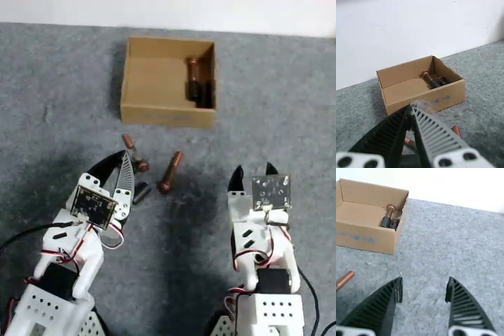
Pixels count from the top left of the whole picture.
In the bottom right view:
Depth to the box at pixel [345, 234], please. 240 millimetres
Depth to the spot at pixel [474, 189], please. 411 millimetres
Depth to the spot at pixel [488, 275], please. 267 millimetres
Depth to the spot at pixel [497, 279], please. 265 millimetres
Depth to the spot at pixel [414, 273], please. 246 millimetres
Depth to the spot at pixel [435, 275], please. 250 millimetres
